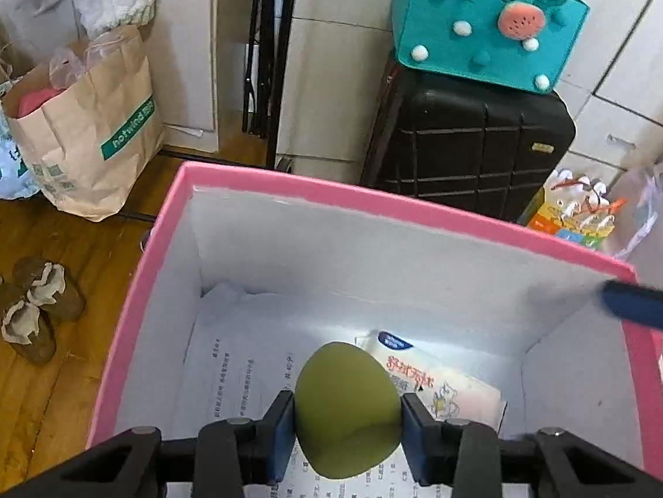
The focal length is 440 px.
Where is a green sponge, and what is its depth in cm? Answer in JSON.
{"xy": [346, 411], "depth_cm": 13.4}
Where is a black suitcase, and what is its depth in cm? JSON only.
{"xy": [469, 146], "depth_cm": 71.2}
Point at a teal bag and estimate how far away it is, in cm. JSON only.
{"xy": [488, 17], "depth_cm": 53.4}
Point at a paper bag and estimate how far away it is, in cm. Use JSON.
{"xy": [90, 127], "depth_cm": 66.4}
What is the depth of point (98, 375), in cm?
82.8
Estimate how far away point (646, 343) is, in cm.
15.9
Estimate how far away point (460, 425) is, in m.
0.108
